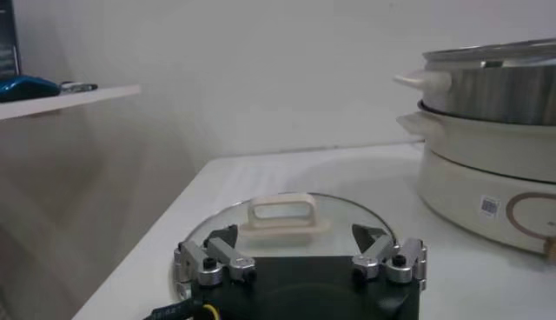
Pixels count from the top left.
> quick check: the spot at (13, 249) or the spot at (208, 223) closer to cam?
the spot at (208, 223)
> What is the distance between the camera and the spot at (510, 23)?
roughly 63.4 cm
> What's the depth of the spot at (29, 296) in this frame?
roughly 104.8 cm
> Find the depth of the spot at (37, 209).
roughly 90.1 cm
